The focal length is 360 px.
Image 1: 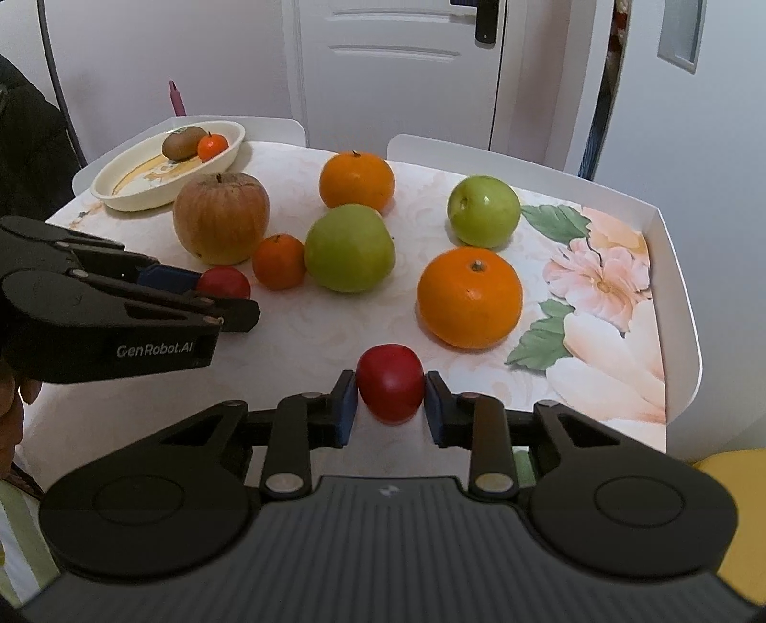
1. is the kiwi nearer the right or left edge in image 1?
left
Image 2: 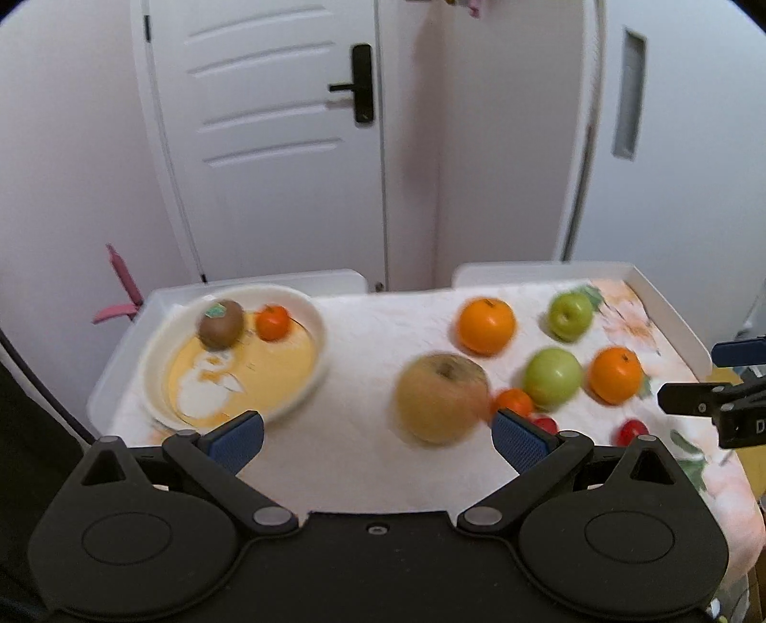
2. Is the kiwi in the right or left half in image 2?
left
